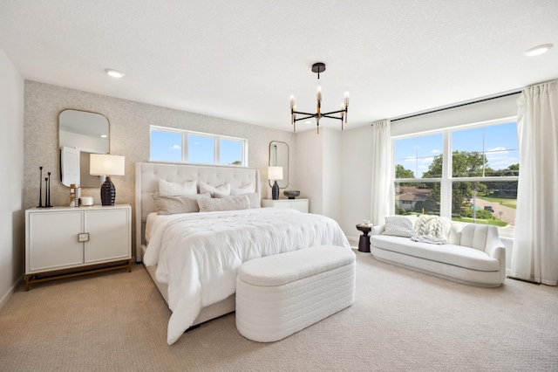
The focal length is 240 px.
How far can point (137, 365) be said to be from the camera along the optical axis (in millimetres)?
1608

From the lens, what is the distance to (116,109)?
146 inches

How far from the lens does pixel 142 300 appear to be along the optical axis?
2533 mm

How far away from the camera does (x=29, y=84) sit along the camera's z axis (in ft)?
10.2

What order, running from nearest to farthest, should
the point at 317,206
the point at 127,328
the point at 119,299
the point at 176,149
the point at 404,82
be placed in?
1. the point at 127,328
2. the point at 119,299
3. the point at 404,82
4. the point at 176,149
5. the point at 317,206

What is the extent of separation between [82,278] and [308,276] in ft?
9.82

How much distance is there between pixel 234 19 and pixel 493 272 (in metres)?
3.77

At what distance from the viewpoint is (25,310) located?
7.50 ft

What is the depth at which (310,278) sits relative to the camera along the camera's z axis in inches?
81.6

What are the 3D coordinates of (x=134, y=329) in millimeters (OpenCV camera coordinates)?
(-1189, 1182, 2018)

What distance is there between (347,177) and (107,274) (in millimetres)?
4687

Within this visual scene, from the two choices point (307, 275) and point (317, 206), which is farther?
point (317, 206)

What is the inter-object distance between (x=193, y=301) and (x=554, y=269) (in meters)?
4.13

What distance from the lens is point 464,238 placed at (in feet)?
11.5

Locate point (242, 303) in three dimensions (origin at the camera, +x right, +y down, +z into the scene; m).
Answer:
(-0.29, 0.93, 1.95)

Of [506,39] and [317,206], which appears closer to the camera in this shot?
[506,39]

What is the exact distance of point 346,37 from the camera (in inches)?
82.9

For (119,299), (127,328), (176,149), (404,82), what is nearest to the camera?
(127,328)

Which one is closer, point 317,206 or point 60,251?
point 60,251

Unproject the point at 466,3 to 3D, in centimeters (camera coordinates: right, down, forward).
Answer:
(132, -128, 172)

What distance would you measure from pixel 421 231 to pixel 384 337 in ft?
8.03

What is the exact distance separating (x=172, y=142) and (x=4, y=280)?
2.68 metres

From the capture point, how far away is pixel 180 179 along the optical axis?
13.4 feet
